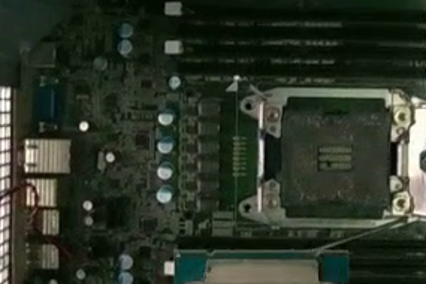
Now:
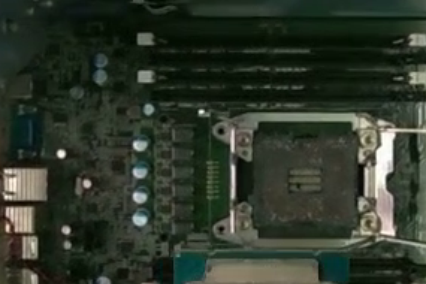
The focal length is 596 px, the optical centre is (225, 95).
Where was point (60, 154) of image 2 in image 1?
[82, 127]
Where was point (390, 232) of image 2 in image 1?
[424, 212]
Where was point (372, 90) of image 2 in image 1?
[406, 65]
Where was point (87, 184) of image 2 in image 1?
[110, 158]
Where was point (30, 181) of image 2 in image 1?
[52, 153]
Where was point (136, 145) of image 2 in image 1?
[161, 119]
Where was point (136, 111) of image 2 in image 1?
[162, 84]
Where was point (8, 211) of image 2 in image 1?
[29, 183]
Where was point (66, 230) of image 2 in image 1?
[88, 206]
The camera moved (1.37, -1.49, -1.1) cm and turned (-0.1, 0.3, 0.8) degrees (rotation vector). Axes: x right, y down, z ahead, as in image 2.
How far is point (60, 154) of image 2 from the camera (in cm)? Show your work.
In image 1: (82, 127)
Lens distortion: small
Corrected for the turn = (82, 127) rotated by (0.1, -0.3, -0.8) degrees = (79, 128)
Disparity in y = 128 − 154 = -26 px
Pixels from centre = 128 − 95 = 33 px
Depth = (focal length × move down − pixels from centre × move ahead) ÷ disparity = (596 × (-1.49) − 33 × (-1.1)) ÷ (-26) = (-888.04 − (-36.3)) ÷ (-26) = -851.74 ÷ (-26) = 32.8 cm
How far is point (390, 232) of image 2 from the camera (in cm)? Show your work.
In image 1: (424, 212)
Lens distortion: small
Corrected for the turn = (424, 212) rotated by (0.1, -0.3, -0.8) degrees = (422, 208)
Disparity in x = 422 − 390 = 32 px
Pixels from centre = 422 − 225 = 197 px
Depth = (focal length × move right − pixels from centre × move ahead) ÷ disparity = (596 × 1.37 − 197 × (-1.1)) ÷ 32 = (816.52 − (-216.7)) ÷ 32 = 1033.22 ÷ 32 = 32.3 cm
